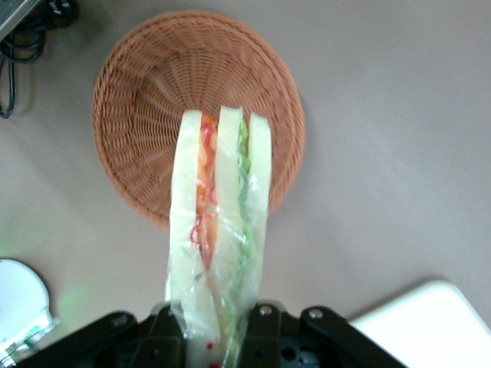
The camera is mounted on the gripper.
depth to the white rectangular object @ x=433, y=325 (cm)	45.9
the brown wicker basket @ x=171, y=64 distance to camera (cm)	41.1
